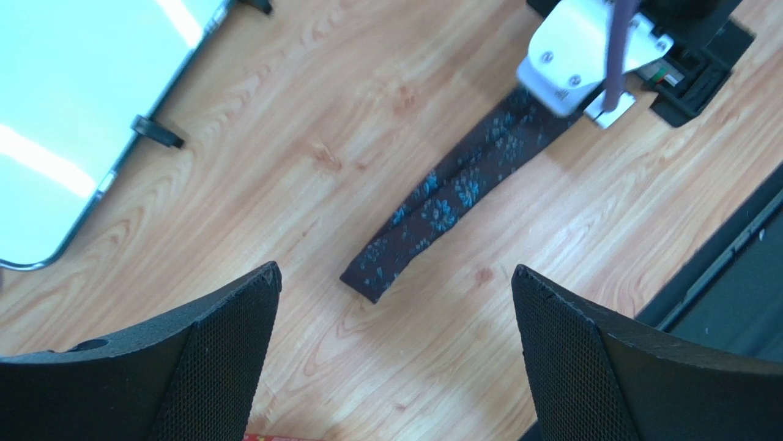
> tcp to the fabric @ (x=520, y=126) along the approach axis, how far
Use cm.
19.9 centimeters
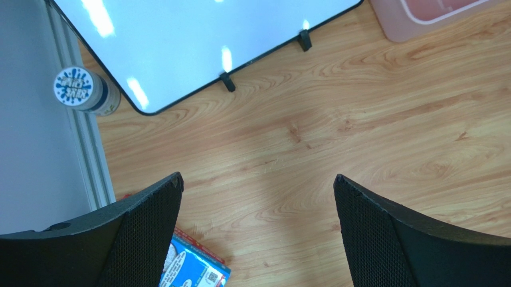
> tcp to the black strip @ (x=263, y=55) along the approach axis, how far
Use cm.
30.1 centimeters
